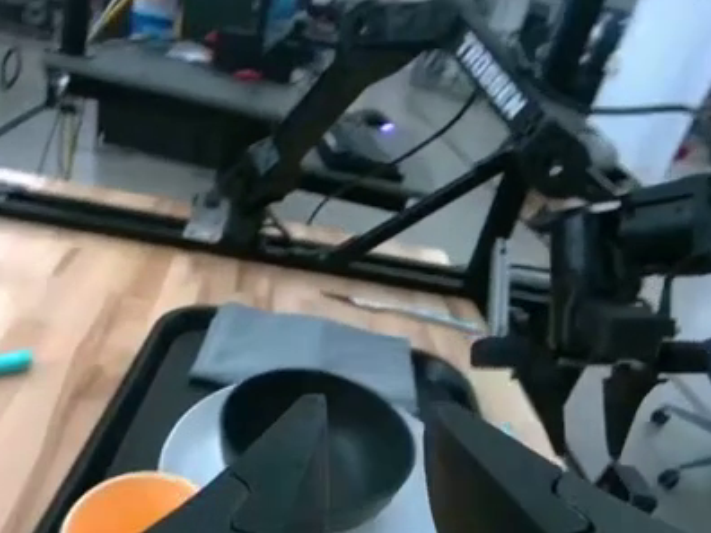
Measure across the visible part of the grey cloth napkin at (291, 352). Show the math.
Real size ≈ 23.4 cm
Endpoints: (204, 340), (412, 370)
Size in the image = sqrt((412 - 204)^2 + (370 - 340)^2) = 210 px
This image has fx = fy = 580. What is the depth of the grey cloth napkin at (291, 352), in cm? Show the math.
Depth = focal length * real size / size in the image = 580 * 23.4 / 210 = 64.6 cm
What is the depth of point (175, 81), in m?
1.11
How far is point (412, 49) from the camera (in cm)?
56.2
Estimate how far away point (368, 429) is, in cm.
49.7
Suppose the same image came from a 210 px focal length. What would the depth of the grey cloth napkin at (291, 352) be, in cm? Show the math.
Depth = focal length * real size / size in the image = 210 * 23.4 / 210 = 23.4 cm
